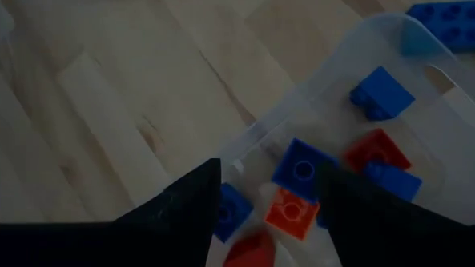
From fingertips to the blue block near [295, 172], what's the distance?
6.4 centimetres

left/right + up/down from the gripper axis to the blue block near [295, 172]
Right: 2.1 centimetres, then down: 3.3 centimetres

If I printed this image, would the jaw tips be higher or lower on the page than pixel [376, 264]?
Higher

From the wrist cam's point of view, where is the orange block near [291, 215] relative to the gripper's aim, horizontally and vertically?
Right: 2.2 centimetres, then down: 7.5 centimetres

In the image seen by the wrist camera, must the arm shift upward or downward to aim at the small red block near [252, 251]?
Down

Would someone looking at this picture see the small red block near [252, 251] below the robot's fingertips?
Yes

